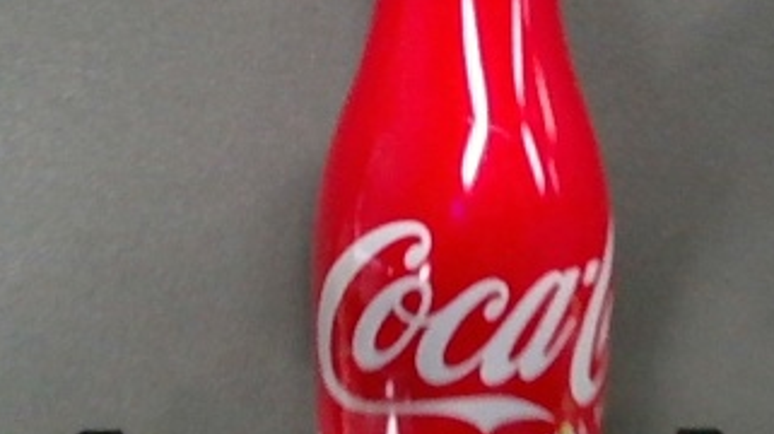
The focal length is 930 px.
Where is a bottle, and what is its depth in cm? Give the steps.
Pixel: (464, 223)
Edge pixels: (317, 225), (611, 225)
Span in the image = 611 - 317 = 294 px
Real span ≈ 4.4 cm
Depth = focal length × real span / span in the image = 930 × 4.4 / 294 = 13.9 cm
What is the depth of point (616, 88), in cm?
18.4
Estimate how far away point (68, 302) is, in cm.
18.6
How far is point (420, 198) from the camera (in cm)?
12.9
